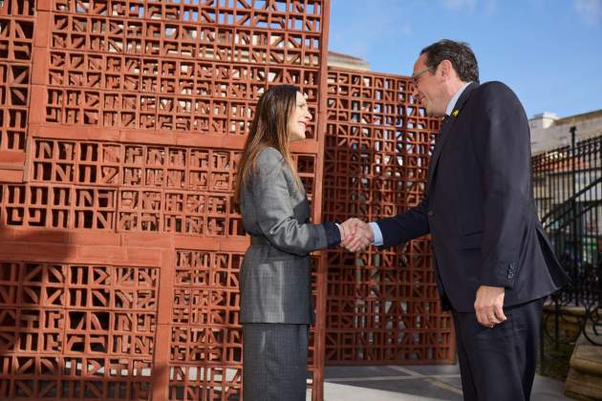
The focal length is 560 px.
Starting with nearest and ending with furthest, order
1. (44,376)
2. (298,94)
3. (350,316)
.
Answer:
(298,94)
(44,376)
(350,316)

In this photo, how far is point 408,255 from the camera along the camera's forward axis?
23.2 ft

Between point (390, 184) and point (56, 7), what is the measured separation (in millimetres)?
4254

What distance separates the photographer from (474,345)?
7.43ft

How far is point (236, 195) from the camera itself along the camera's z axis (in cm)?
269

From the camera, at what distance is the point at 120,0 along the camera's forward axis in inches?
155

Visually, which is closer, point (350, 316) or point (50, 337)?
point (50, 337)

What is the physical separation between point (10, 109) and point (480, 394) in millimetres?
3441

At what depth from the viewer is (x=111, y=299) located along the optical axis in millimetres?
3803

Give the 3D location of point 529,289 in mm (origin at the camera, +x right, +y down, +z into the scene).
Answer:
(904, 353, 2205)

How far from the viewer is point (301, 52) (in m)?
4.05

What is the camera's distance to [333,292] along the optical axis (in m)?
6.73

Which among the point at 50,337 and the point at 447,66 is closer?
the point at 447,66

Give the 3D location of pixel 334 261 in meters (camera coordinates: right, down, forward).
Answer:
(0.43, 0.77, 7.11)

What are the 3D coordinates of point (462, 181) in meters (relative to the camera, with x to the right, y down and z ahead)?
(0.68, -0.08, 2.35)

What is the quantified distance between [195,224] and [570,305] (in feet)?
24.2

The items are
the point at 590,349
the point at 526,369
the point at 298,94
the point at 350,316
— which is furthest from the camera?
the point at 350,316

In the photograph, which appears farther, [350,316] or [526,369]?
[350,316]

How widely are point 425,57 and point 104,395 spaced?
2.98 meters

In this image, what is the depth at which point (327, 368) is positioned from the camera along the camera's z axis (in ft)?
20.7

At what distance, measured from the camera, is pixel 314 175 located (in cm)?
391

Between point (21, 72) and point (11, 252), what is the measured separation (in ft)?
4.91

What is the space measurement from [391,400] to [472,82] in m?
3.11
